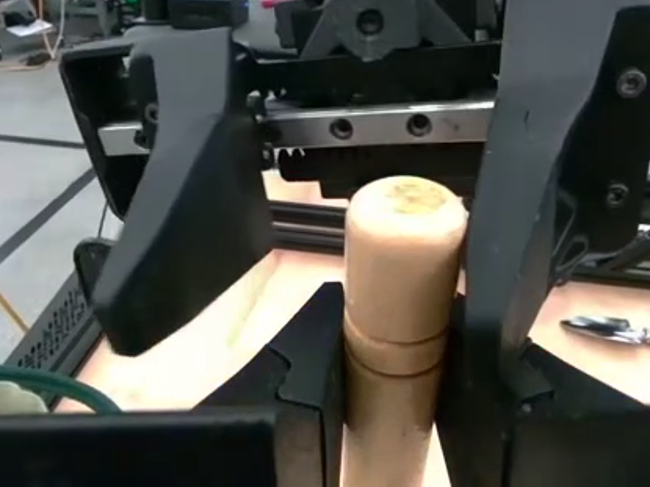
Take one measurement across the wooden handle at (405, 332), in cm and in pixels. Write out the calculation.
Real size ≈ 1.6 cm
Edges: (343, 329), (447, 334)
Size in pixels = sqrt((447 - 343)^2 + (334 - 329)^2) = 104 px
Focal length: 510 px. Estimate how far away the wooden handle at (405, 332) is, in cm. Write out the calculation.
Distance = focal length * real size / size in pixels = 510 * 1.6 / 104 = 7.8 cm
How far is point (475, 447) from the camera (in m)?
0.07
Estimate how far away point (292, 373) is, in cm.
6.7
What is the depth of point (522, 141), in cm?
8.5
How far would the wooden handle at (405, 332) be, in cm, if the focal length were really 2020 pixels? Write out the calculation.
Distance = focal length * real size / size in pixels = 2020 * 1.6 / 104 = 31.1 cm
